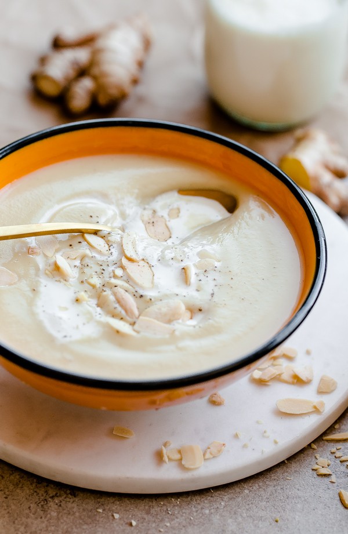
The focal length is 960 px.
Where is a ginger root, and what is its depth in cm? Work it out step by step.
Position in the image: (94, 65)
Edge pixels: (40, 92), (150, 36)
Apparent span = sqrt((150 - 40)^2 + (92 - 36)^2) = 123 px
Actual span ≈ 8.0 cm
Distance = focal length * actual span / apparent span = 960 * 8.0 / 123 = 62.4 cm
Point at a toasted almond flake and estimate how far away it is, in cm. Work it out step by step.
Position in the image: (166, 311)
Edge pixels: (141, 313), (184, 308)
Apparent span = sqrt((184 - 141)^2 + (313 - 308)^2) = 43 px
Actual span ≈ 1.8 cm
Distance = focal length * actual span / apparent span = 960 * 1.8 / 43 = 40.2 cm
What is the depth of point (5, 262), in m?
0.415
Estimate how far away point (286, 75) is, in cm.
56.9
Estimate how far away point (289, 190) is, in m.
0.435
